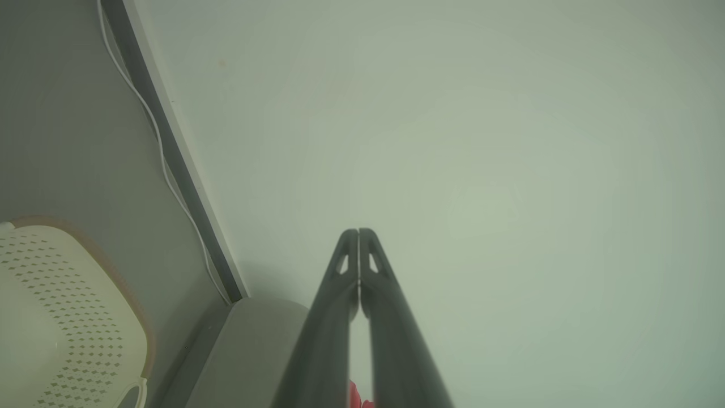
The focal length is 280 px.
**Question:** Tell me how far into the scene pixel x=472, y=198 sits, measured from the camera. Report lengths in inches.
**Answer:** 28.6in

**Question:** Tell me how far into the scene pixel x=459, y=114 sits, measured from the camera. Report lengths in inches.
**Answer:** 24.3in

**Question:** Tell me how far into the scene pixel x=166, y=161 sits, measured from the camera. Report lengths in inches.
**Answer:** 27.0in

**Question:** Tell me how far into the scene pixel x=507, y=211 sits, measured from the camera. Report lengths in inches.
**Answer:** 29.2in

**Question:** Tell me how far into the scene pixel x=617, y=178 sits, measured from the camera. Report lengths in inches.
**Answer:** 26.8in

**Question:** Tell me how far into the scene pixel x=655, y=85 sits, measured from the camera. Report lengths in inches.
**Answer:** 22.3in

